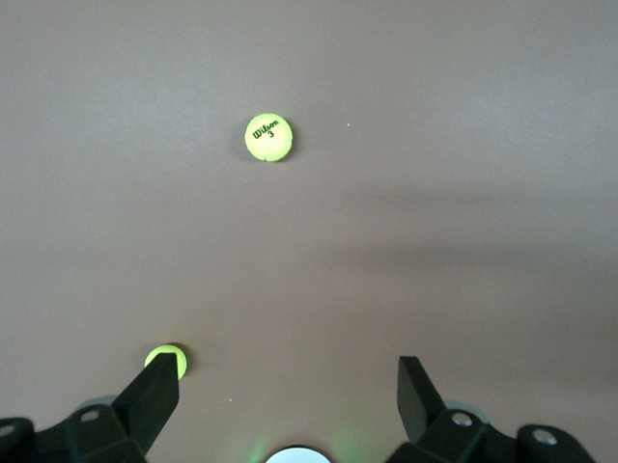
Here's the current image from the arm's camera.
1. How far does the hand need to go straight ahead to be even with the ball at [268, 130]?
About 373 mm along the axis.
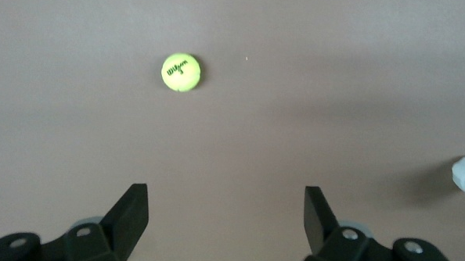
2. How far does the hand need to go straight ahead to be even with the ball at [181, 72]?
About 366 mm along the axis.
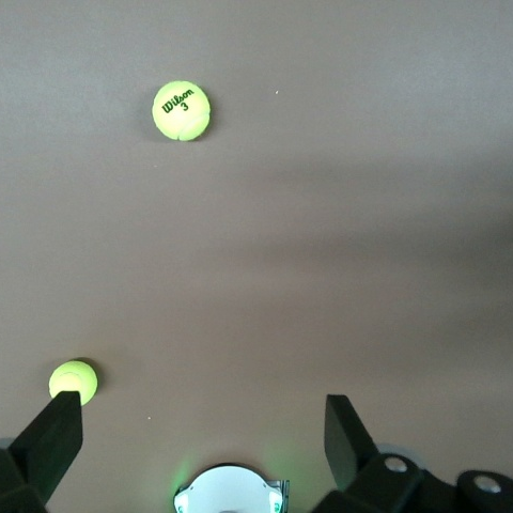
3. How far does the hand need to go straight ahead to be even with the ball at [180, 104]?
About 325 mm along the axis.
